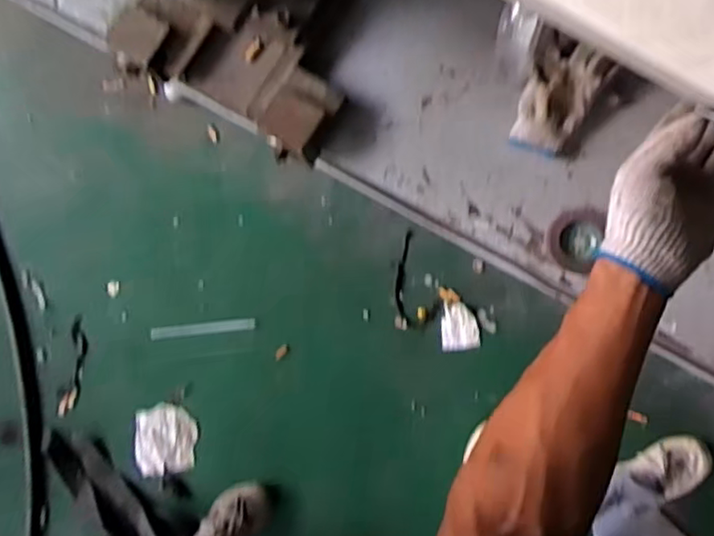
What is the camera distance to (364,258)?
1465 mm

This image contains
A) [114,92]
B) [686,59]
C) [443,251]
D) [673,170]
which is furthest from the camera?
[114,92]

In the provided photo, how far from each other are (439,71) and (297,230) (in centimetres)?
66.0

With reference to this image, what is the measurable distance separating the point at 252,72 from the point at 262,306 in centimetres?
66.4

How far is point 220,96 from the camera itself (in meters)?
1.013

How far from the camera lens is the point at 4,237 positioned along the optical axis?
160.4 cm

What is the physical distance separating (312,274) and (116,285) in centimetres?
47.3

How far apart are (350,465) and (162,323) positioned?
53.7 centimetres

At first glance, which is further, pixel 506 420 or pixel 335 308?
pixel 335 308

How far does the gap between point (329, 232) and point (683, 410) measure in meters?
0.876

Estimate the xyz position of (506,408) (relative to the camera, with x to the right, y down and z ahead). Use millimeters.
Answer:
(105, 98, 441)

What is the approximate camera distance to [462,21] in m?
0.927

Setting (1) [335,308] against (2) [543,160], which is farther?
(1) [335,308]

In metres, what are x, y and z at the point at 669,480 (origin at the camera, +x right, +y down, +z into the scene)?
(0.635, 0.433, 1.258)

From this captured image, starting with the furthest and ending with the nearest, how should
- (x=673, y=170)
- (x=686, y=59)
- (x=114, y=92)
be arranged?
(x=114, y=92) → (x=673, y=170) → (x=686, y=59)

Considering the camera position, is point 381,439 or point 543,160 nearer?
point 543,160

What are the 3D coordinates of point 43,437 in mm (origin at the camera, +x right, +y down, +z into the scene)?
(-747, 405, 1651)

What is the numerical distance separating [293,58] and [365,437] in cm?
85.7

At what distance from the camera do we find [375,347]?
1.456m

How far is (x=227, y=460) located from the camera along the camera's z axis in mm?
1536

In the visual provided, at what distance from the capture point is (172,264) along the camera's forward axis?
1.562 m

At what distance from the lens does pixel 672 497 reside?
4.115 ft

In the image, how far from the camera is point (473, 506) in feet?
1.326
